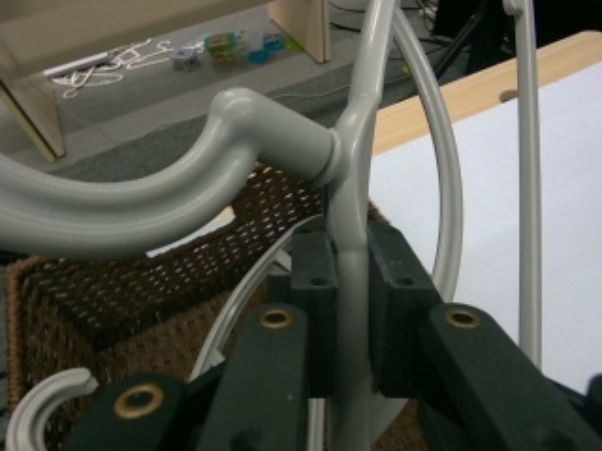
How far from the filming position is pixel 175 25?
1473 mm

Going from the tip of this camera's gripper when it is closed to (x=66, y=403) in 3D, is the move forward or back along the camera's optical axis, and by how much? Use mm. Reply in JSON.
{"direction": "forward", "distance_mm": 170}

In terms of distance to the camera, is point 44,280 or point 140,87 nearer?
point 44,280

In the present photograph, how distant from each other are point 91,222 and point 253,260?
0.348 m

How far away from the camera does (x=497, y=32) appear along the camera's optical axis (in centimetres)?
143.3

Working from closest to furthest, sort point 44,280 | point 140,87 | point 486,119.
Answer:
1. point 44,280
2. point 486,119
3. point 140,87

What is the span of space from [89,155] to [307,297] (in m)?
1.756

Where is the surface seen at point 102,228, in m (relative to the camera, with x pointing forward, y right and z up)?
(0.066, -0.032, 0.000)

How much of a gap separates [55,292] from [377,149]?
1.290 ft

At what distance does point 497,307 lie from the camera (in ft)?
1.216

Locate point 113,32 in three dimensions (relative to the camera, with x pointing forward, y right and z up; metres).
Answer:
(1.401, -0.639, 0.659)

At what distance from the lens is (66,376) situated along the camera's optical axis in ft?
0.816

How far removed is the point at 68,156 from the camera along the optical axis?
1607 mm

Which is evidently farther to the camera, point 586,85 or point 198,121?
point 198,121

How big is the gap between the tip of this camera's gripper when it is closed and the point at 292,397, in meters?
0.063

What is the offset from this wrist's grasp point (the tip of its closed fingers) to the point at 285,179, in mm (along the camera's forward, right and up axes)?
(251, -26, 48)

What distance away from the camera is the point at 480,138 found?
0.511 meters

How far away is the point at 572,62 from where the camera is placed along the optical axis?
616 mm

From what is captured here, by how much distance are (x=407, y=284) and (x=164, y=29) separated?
1.642 meters

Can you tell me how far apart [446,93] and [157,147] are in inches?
49.90

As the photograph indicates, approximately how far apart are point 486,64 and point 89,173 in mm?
1556

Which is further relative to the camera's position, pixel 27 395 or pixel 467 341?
pixel 27 395

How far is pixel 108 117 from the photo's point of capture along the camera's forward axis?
5.742 ft

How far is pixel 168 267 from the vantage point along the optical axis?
14.42 inches

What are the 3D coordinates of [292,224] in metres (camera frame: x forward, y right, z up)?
(0.405, -0.008, 0.001)

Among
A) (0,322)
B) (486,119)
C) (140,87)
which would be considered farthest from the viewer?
(140,87)

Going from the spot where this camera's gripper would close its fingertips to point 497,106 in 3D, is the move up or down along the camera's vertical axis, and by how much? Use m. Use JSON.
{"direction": "up", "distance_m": 0.170}
